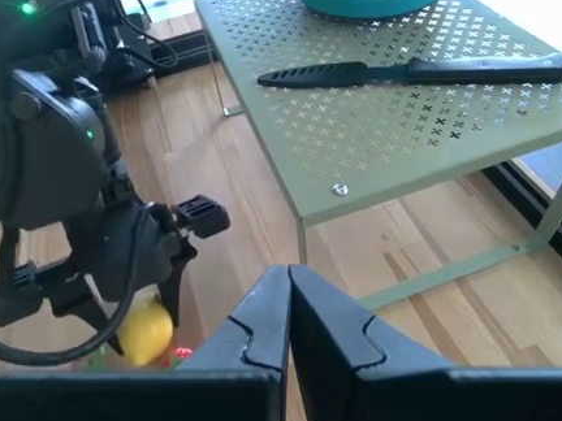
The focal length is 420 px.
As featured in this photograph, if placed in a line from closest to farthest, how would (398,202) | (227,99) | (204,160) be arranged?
(398,202)
(204,160)
(227,99)

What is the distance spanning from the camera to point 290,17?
391mm

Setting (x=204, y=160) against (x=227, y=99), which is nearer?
(x=204, y=160)

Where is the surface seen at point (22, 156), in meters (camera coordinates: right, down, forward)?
(-0.130, -0.027, 0.202)

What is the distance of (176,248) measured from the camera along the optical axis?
0.277 meters

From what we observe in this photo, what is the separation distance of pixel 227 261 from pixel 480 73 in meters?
0.265

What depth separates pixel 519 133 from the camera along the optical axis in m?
0.274

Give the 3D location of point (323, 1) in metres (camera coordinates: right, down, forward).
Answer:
(0.036, -0.180, 0.362)

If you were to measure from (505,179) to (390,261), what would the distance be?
0.484ft

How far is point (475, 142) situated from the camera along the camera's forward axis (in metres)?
0.272

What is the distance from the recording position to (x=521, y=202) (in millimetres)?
415

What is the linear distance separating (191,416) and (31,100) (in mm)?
208

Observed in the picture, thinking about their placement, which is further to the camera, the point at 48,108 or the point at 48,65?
the point at 48,65

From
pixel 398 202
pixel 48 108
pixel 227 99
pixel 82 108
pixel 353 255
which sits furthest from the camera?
pixel 227 99

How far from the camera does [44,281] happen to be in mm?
277

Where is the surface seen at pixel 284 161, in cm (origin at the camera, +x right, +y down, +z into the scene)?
(0.2, -3.2, 27.7)

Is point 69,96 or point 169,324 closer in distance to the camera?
point 69,96

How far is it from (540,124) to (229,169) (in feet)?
1.018

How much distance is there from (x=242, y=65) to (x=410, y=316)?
254 millimetres

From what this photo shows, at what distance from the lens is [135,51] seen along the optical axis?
60.5cm

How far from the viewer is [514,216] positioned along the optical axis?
415 millimetres

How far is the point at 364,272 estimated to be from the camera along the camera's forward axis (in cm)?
39.0

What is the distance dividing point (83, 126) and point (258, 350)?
0.193 meters
